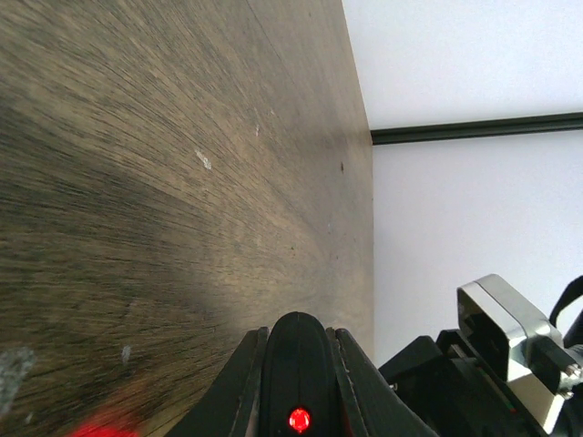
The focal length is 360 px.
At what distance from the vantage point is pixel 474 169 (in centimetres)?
80.2

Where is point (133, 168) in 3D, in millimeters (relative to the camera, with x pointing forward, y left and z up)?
(81, 37, 12)

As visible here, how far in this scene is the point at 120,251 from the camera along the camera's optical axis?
0.253 ft

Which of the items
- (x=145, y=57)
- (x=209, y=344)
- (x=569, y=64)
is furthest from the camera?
(x=569, y=64)

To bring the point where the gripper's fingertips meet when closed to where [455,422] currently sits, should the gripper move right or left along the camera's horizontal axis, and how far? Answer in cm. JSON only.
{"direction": "right", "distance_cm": 8.7}

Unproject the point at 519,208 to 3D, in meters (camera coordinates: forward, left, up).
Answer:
(0.761, -0.483, 0.029)

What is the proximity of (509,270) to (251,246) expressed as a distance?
2.496 feet

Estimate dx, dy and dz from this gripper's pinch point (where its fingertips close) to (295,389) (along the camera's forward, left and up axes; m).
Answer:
(-0.026, 0.001, 0.002)

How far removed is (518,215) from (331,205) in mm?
627

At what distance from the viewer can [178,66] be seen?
9.9 centimetres

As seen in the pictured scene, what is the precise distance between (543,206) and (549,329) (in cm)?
72.0

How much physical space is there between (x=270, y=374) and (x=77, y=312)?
0.127 feet

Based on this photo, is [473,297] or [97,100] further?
[473,297]

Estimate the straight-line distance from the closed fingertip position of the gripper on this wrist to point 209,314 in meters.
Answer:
0.03

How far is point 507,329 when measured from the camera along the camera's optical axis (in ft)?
0.55

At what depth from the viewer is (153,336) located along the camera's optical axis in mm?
87

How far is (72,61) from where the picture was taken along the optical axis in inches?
2.61

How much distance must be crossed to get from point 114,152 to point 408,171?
2.714 feet

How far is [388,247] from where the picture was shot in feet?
2.66

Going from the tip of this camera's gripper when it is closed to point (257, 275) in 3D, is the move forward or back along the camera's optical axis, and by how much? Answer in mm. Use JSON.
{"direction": "forward", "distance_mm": 56}

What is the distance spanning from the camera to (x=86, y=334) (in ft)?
0.22

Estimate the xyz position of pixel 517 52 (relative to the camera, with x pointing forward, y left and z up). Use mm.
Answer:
(573, -361, 275)

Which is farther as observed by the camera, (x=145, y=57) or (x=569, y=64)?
(x=569, y=64)

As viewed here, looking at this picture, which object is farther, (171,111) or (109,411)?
(171,111)

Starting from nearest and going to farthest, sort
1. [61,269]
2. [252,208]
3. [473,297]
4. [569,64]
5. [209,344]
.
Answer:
[61,269] < [209,344] < [252,208] < [473,297] < [569,64]

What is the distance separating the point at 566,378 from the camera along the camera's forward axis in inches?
6.25

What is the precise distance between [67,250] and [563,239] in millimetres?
891
